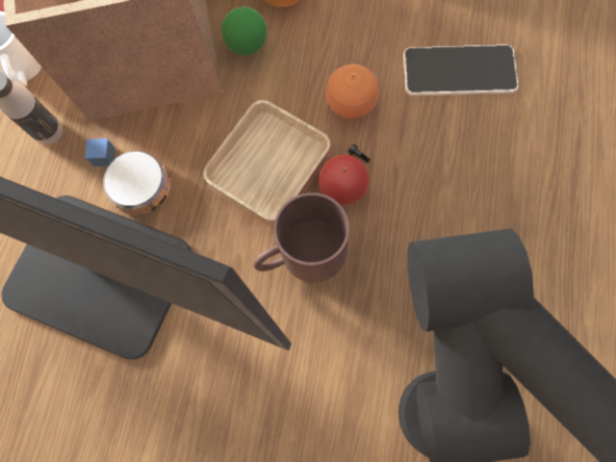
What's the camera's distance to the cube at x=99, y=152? about 0.768 m
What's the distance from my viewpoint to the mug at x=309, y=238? about 0.747 m
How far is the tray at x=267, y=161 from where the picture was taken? about 0.782 m
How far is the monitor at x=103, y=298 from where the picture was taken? about 0.729 m
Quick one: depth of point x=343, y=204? about 0.733 m
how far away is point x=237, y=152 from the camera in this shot about 0.788 m
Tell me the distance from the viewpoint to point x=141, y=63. about 0.713 m
